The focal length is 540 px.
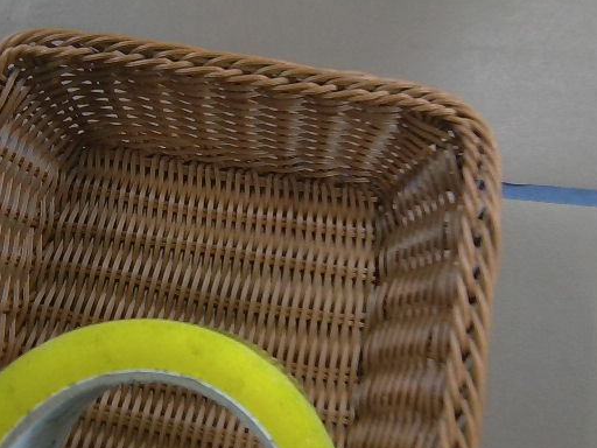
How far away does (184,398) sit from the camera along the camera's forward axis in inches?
10.51

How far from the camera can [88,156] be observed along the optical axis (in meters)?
0.295

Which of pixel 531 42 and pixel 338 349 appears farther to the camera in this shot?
pixel 531 42

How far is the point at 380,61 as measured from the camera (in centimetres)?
32.9

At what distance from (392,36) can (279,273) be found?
164 millimetres

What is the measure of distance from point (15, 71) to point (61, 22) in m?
0.093

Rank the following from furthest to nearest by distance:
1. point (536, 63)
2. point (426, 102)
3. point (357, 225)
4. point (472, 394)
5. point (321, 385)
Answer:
point (536, 63), point (357, 225), point (321, 385), point (426, 102), point (472, 394)

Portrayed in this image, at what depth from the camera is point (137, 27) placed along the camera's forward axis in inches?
13.04

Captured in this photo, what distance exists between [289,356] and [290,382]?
0.119m

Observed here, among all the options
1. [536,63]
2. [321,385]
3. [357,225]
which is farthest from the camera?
[536,63]

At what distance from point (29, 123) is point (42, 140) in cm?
1.2

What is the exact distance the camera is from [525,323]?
28.9 centimetres

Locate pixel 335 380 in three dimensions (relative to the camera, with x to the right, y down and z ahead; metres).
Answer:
(0.018, 0.077, 0.267)

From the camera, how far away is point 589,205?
1.011 ft

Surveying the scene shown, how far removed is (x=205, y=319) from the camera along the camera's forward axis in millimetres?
276

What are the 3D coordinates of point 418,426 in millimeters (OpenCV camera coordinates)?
(48, 82, 222)

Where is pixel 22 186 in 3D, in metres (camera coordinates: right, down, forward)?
(-0.139, -0.019, 0.269)

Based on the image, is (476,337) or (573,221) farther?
(573,221)

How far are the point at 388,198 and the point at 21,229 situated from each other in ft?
0.617

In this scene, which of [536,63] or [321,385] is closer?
[321,385]

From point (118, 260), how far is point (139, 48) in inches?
4.26

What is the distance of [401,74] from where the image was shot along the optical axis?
32.7 centimetres

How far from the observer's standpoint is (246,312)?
0.279 m
